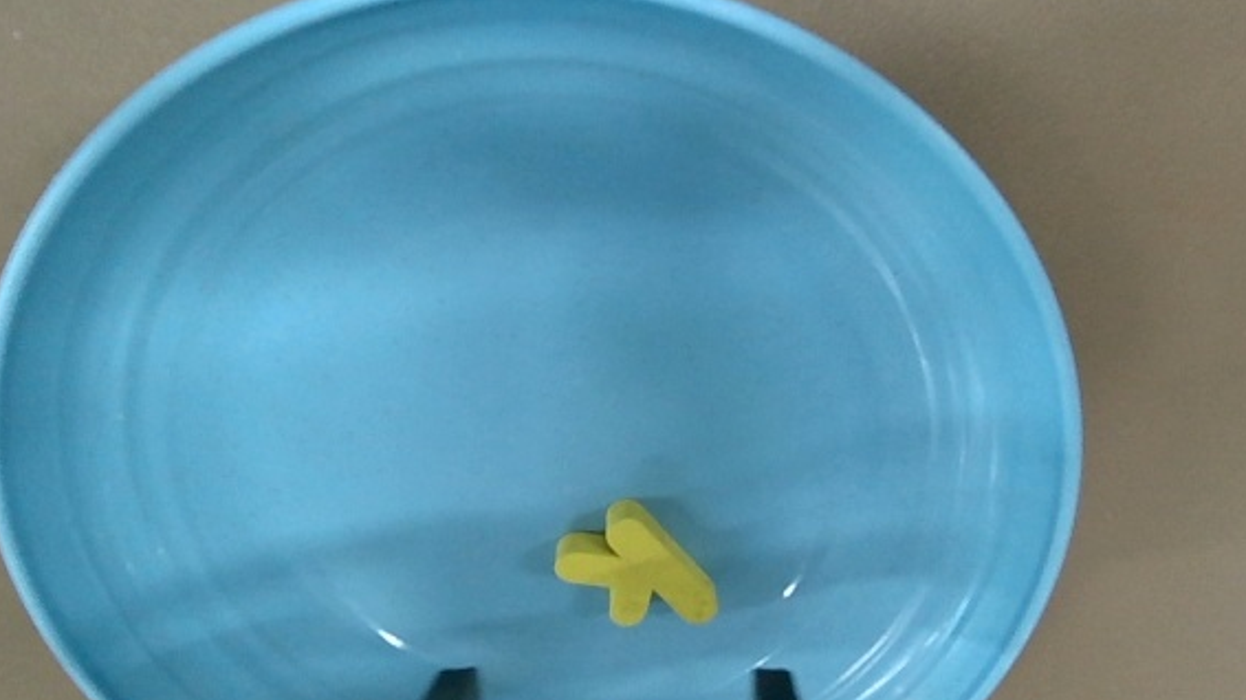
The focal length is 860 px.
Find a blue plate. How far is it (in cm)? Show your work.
Pixel: (289, 335)
Edges: (14, 250), (1048, 595)
Size in the image = sqrt((1048 - 14)**2 + (595 - 250)**2) = 1090 px
True size ~ 19.0 cm
Depth = focal length * true size / size in the image = 860 * 19.0 / 1090 = 15.0 cm
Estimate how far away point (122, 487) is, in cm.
16.1
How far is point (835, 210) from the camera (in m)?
0.153
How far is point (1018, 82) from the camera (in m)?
0.153
